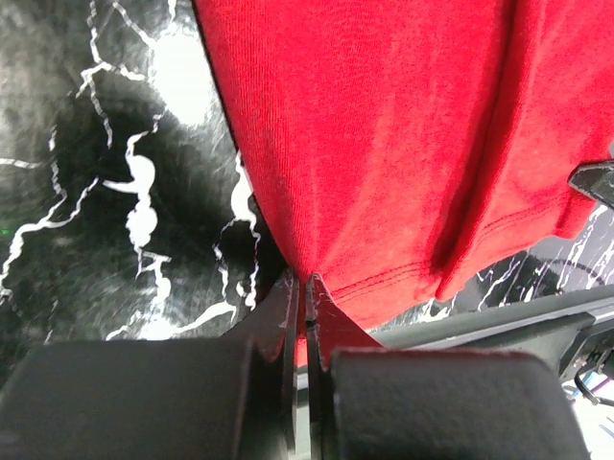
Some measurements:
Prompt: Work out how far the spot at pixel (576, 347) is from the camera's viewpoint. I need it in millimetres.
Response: ~383mm.

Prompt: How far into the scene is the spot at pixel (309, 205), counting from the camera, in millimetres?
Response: ~132mm.

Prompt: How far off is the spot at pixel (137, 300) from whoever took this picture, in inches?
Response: ~4.9in.

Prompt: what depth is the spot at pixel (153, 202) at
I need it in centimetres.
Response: ~11.3cm.

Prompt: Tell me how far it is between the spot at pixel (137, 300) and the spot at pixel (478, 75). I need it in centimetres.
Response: ~15.6cm.

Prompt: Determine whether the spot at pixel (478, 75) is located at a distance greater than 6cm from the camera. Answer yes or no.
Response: Yes.

